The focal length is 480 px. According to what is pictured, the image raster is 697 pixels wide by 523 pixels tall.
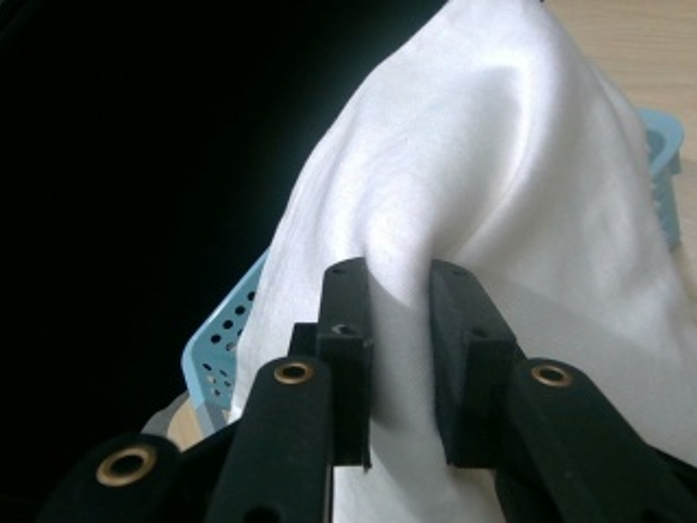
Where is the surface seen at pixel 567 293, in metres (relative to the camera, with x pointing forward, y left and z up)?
(0.113, -0.052, -0.008)

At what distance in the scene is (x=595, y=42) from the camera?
0.399m

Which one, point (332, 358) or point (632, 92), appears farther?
point (632, 92)

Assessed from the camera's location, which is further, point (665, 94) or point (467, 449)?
point (665, 94)

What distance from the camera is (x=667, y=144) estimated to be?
0.703 feet

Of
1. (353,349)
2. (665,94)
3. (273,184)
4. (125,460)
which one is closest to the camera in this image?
(125,460)

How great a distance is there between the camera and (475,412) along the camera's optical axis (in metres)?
0.072

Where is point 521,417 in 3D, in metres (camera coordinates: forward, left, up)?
(0.061, -0.022, -0.020)

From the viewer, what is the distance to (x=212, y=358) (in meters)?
0.379

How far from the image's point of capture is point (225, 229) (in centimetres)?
103.3

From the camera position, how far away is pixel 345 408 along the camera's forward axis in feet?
0.245

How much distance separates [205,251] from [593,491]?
1053mm

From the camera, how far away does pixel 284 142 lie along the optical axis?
3.233 feet

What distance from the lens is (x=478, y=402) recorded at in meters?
0.072

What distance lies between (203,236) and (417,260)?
3.223ft

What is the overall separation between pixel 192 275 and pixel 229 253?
95mm

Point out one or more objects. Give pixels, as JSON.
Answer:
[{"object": "white cloth", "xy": [497, 164]}]

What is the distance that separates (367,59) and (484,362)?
0.997m
